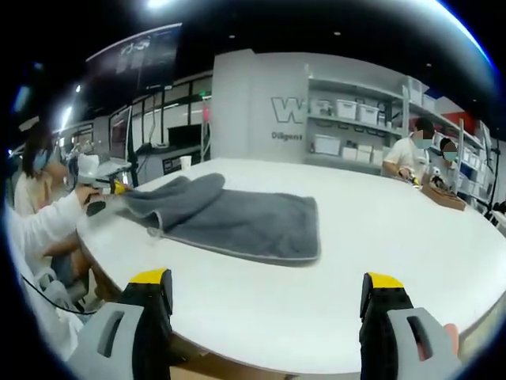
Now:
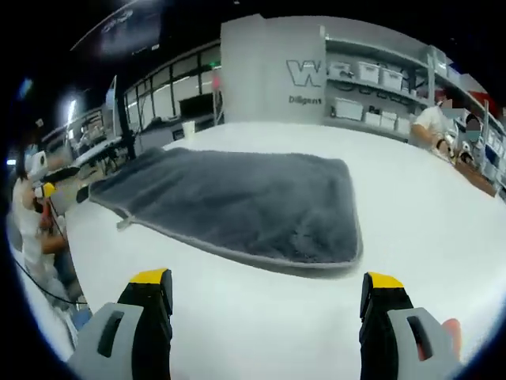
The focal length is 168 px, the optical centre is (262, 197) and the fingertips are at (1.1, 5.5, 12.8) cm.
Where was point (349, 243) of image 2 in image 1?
[312, 248]
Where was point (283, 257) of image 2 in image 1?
[272, 255]
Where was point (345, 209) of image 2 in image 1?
[311, 230]
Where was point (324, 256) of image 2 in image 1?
[297, 255]
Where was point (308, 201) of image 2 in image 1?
[287, 226]
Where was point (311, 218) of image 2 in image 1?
[289, 236]
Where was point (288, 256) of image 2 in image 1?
[275, 255]
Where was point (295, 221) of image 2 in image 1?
[279, 237]
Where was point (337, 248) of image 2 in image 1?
[306, 251]
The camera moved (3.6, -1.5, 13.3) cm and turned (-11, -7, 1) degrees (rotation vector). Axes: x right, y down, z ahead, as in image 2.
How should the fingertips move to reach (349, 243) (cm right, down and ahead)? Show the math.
Match in image 1: (312, 248)
Lens distortion: large, but it mostly cancels out here
Without the rotation = (312, 248) rotated by (11, 7, -1) degrees = (334, 215)
Shift in y = 215 - 243 = -28 px
Pixels from centre = 215 - 197 = 18 px
Depth = (focal length × move down - pixels from centre × move ahead) / shift = (168 × (-1.5) - 18 × 13.3) / (-28) = (-252 - 239.4) / (-28) = -491.4 / (-28) = 17.6 cm
Right of the camera ≈ 10.5 cm
Down from the camera ≈ 5.5 cm
From the fingertips = (right, down, depth) - fingertips = (10.5, 5.5, 17.6) - (1.1, 5.5, 12.8) = (9.4, 0.0, 4.8) cm
Between the fingers? no
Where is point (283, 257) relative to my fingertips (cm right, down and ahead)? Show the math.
Match in image 1: (272, 255)
Lens distortion: small
Without the rotation = (272, 255) rotated by (11, 7, -1) degrees = (293, 221)
Shift in y = 221 - 257 = -36 px
Pixels from centre = 221 - 197 = 24 px
Depth = (focal length × move down - pixels from centre × move ahead) / shift = (168 × (-1.5) - 24 × 13.3) / (-36) = (-252 - 319.2) / (-36) = -571.2 / (-36) = 15.9 cm
Right of the camera ≈ 2.1 cm
Down from the camera ≈ 6.0 cm
From the fingertips = (right, down, depth) - fingertips = (2.1, 6.0, 15.9) - (1.1, 5.5, 12.8) = (1.0, 0.5, 3.1) cm
Between the fingers? no
